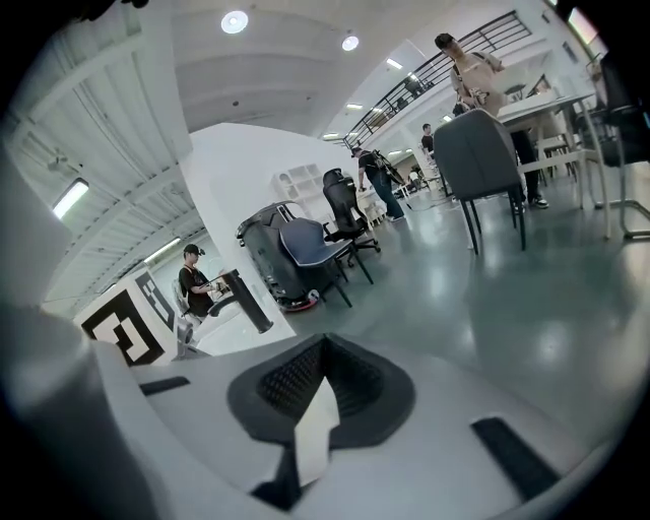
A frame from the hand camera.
depth diff the point at (395, 268) - the point at (255, 309)	0.89 m
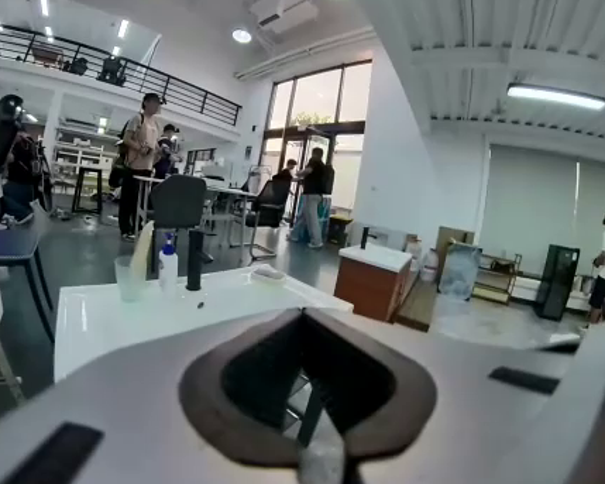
depth diff the point at (186, 37) - the point at (484, 177)	0.86 m
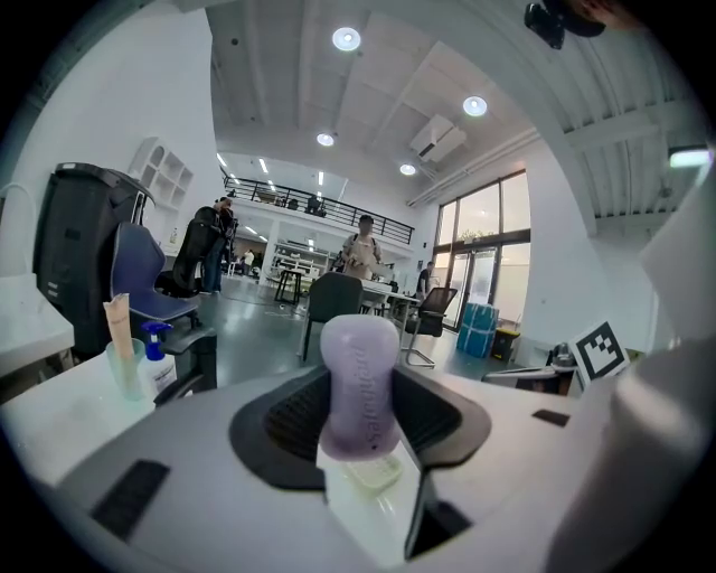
depth diff the point at (285, 180) - the point at (476, 245)	2.51 m
